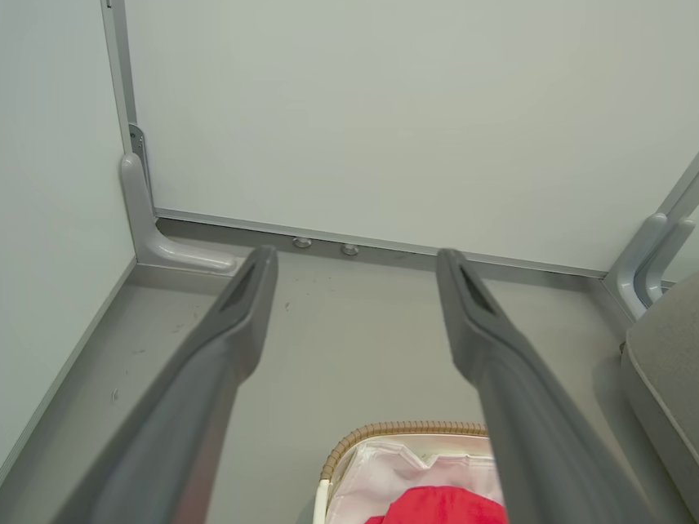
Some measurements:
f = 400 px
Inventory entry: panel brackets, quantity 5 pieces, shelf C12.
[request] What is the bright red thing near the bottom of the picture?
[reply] It looks like a piece of red cloth.
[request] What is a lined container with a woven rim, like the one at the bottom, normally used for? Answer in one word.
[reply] Storage
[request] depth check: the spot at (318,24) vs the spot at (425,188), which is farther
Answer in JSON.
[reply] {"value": "spot at (425,188)"}
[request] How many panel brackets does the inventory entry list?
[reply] The entry lists 5 pieces.
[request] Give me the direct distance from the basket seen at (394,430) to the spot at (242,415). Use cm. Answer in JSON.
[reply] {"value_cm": 23.6}
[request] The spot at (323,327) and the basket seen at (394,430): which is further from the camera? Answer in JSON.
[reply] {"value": "spot at (323,327)"}
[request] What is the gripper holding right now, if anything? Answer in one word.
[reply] Nothing
